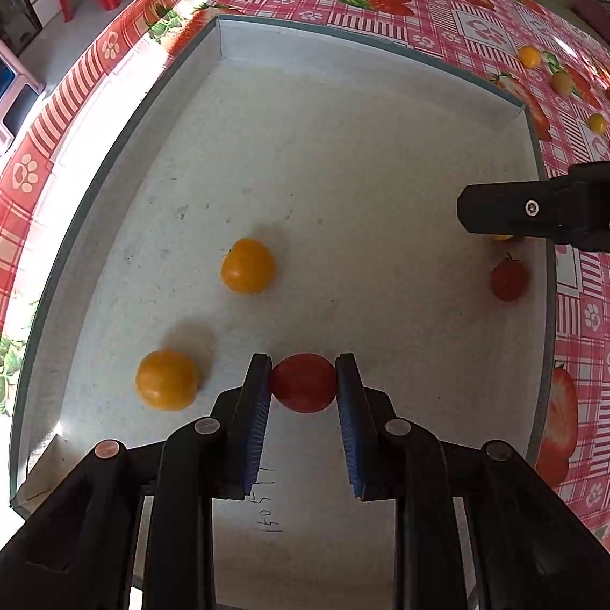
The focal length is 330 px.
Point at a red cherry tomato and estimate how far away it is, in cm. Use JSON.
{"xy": [303, 385], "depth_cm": 10.9}
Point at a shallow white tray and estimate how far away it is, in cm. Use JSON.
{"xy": [354, 51], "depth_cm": 16.6}
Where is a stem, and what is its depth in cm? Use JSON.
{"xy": [509, 256], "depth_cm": 15.3}
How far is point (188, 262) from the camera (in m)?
0.141
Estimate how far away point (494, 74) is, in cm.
20.9
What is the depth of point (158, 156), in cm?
15.8
